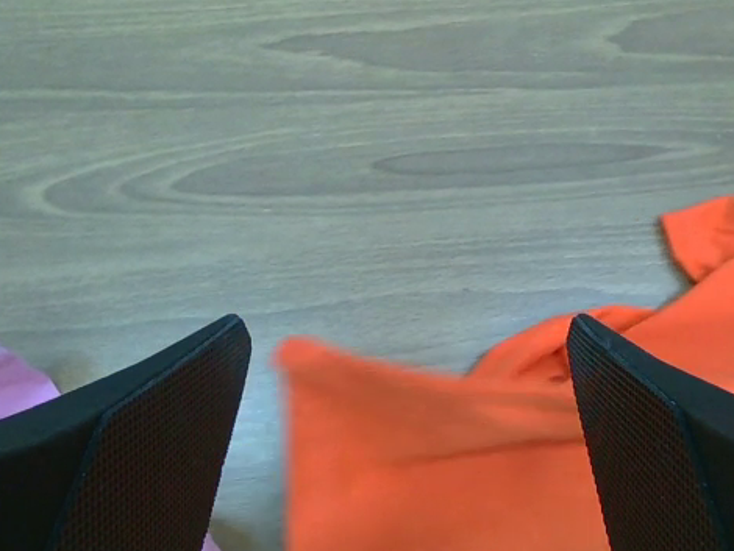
[request] Say whether the orange cloth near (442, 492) is left of the gripper. (Y/N)
[reply] N
